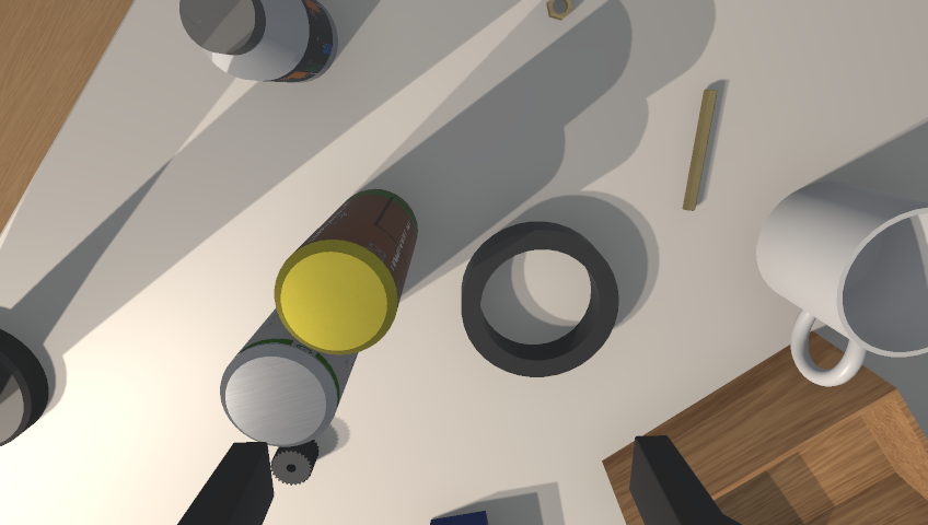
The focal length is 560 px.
| closer to TCP (the can located at (349, 275)/the nut located at (554, 13)) | the can |
| claw alignment to the driver bit located at (699, 149) | right by 0.154m, up by 0.066m |
| TCP to the gear located at (294, 463) along tool axis | 0.195m |
| the can located at (282, 387) sideways distance from gripper | left by 0.075m |
